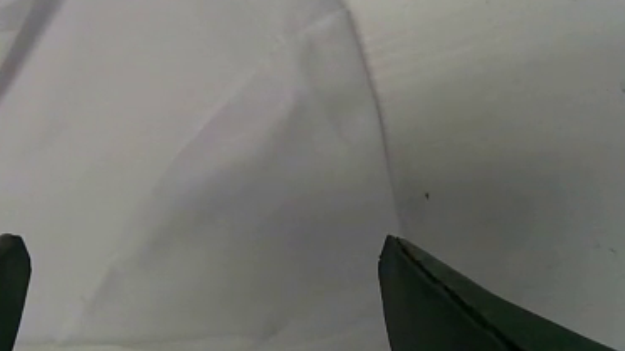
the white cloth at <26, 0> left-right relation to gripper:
left
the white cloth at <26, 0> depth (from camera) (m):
0.256
